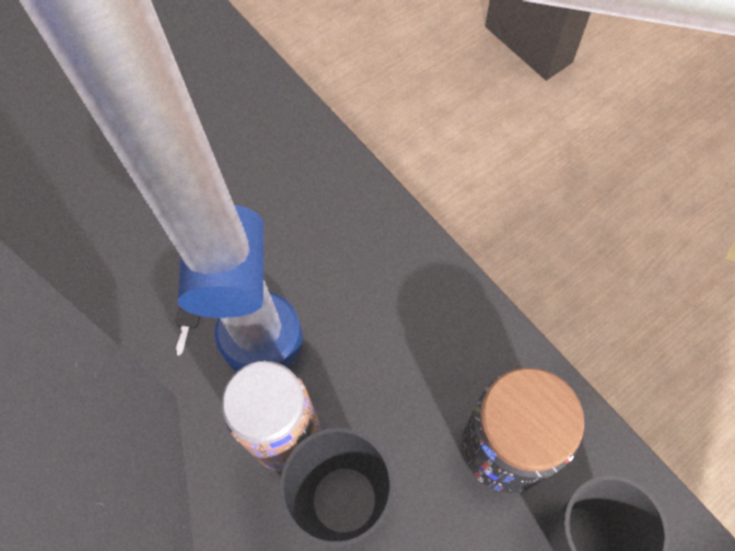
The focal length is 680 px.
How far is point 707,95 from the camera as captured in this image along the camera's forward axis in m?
1.815

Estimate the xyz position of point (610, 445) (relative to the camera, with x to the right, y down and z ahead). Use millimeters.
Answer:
(216, 151, 599)

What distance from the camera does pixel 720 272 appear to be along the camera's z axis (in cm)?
160.1

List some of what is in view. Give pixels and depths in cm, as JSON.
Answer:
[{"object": "jar", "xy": [522, 430], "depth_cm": 48.8}, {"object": "key", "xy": [185, 325], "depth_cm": 65.3}]

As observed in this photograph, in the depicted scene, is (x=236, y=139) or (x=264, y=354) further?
(x=236, y=139)

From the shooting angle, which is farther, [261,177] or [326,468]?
[261,177]

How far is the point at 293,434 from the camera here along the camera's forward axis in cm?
49.5

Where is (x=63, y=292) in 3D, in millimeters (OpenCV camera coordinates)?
(-297, 17, 674)

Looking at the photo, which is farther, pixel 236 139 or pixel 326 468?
pixel 236 139

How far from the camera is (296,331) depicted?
0.616 metres

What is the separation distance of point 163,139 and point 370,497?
37.6cm

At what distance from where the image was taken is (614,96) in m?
1.821

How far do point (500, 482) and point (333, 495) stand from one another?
0.144 meters

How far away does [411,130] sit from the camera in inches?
70.49

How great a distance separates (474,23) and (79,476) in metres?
1.877

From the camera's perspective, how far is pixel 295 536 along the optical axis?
22.66 inches

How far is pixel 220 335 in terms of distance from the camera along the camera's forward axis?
2.015 feet

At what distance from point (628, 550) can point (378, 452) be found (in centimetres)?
21.0
